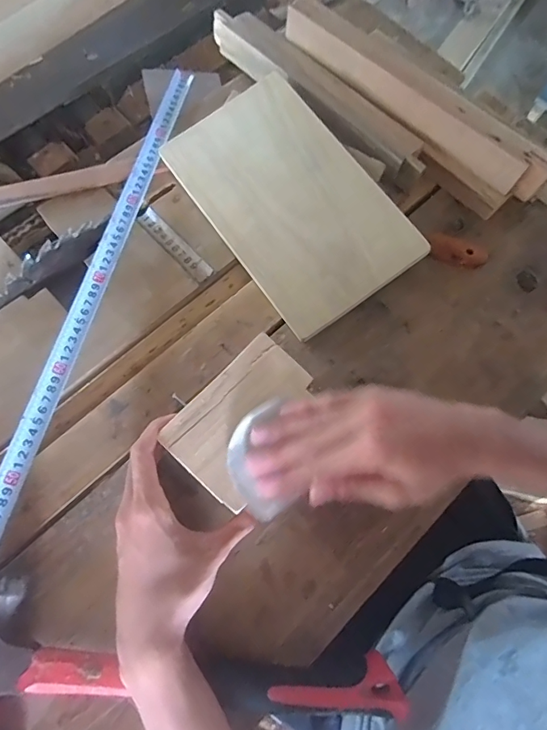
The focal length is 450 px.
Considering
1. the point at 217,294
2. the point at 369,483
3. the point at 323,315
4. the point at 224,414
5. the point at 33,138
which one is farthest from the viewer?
the point at 33,138

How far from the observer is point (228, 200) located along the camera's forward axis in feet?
1.557

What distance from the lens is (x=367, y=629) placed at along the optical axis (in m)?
0.714

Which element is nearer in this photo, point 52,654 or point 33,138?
point 52,654

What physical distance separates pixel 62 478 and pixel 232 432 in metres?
0.167

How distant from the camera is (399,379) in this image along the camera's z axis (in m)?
0.445

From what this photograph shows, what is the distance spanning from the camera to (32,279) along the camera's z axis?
451 millimetres

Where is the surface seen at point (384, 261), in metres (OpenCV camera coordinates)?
(0.111, -0.102, 0.446)

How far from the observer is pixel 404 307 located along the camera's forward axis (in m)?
0.469

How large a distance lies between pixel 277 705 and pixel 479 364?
34.6cm

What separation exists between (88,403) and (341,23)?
486 mm

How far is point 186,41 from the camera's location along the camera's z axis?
695mm

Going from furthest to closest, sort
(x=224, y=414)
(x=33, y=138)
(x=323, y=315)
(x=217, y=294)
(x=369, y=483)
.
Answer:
(x=33, y=138) → (x=217, y=294) → (x=323, y=315) → (x=224, y=414) → (x=369, y=483)

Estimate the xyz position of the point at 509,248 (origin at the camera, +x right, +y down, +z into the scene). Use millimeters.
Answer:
(261, -128, 496)

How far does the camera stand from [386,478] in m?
0.321

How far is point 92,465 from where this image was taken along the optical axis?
40.6 cm

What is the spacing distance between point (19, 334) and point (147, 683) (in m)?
0.333

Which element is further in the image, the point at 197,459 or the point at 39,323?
the point at 39,323

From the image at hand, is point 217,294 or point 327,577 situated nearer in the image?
point 327,577

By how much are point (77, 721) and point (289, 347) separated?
351mm

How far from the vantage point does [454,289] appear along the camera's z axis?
47.6cm

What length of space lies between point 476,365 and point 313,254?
0.651 feet

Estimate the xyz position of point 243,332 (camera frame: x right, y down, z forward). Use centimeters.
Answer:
(-3.1, -3.3, 45.1)
